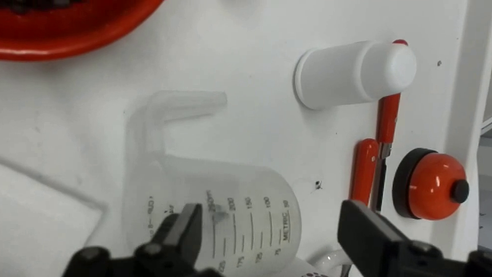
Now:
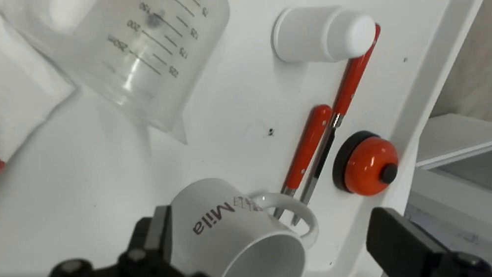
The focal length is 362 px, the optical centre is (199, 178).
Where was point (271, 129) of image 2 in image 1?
[317, 181]
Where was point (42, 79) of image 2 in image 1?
[65, 218]
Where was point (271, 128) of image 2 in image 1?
[317, 181]
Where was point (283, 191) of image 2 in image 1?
hidden
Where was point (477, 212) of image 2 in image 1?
out of view
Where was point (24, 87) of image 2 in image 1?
[49, 233]
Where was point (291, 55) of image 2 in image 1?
[321, 102]
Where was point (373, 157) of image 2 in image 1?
[437, 176]
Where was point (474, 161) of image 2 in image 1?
out of view
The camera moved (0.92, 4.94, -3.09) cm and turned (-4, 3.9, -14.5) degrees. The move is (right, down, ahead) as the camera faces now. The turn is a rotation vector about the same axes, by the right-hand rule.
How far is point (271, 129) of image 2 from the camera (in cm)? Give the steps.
Match in image 1: (317, 181)
Lens distortion: small
With the camera's turn undone = (317, 181) rotated by (4, -3.9, 14.5) degrees = (289, 182)
Parallax in y = 182 - 129 = 53 px
Pixels from centre = 182 - 178 = 4 px
Depth = (focal length * move down - pixels from centre * move ahead) / parallax = (362 * 4.94 - 4 * (-3.09)) / 53 = (1788.28 - (-12.36)) / 53 = 1800.64 / 53 = 34.0 cm
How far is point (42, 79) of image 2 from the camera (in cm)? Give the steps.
Match in image 1: (65, 218)
Lens distortion: small
With the camera's turn undone = (65, 218) rotated by (4, -3.9, 14.5) degrees = (34, 155)
Parallax in y = 155 - 79 = 76 px
Pixels from centre = 155 - 178 = -23 px
Depth = (focal length * move down - pixels from centre * move ahead) / parallax = (362 * 4.94 - (-23) * (-3.09)) / 76 = (1788.28 - 71.07) / 76 = 1717.21 / 76 = 22.6 cm
